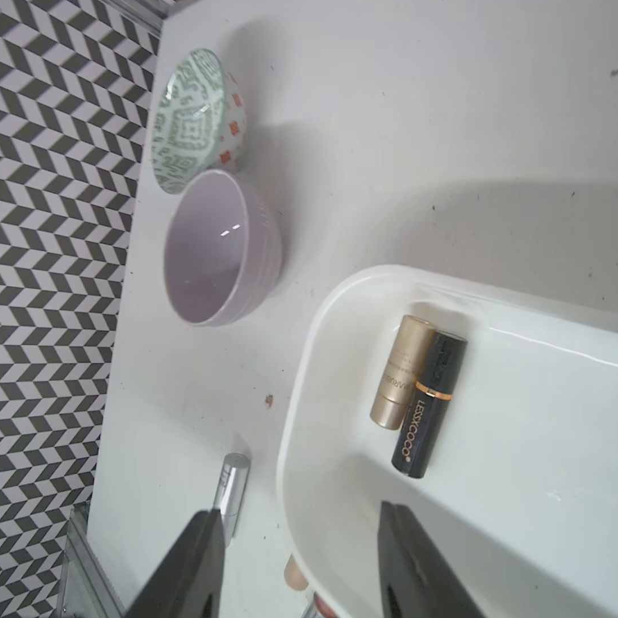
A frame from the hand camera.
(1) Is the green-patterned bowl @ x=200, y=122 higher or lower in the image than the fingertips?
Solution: higher
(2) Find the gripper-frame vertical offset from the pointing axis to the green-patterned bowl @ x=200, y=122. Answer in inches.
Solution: 2.7 in up
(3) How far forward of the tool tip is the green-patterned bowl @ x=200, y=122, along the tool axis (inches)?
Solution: 13.8 in
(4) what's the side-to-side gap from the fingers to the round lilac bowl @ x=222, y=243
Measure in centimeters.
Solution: 4.9 cm to the left
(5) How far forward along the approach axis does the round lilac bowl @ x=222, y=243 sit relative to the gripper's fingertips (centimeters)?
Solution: 26.5 cm
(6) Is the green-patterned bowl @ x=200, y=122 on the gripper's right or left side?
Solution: left
